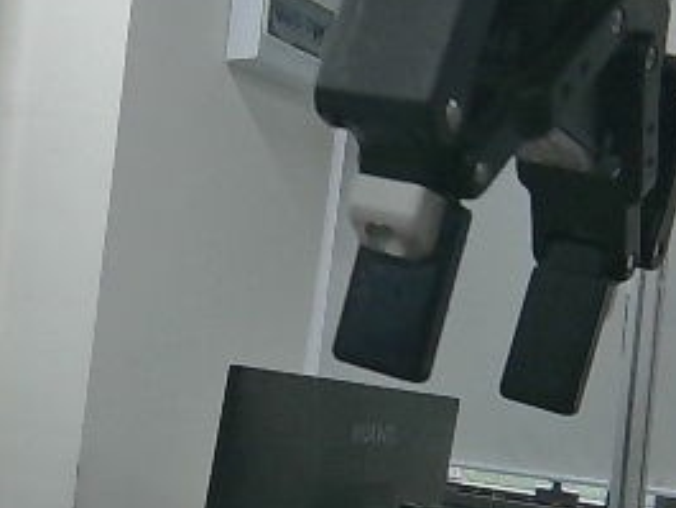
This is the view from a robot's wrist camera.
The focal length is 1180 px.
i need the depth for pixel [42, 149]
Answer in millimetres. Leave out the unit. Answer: 2470
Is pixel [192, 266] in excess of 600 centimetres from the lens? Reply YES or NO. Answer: NO.
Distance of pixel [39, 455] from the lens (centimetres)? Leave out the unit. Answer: 234.9
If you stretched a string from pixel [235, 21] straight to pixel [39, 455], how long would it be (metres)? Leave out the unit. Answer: 1.038
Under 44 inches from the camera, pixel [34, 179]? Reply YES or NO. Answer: NO.
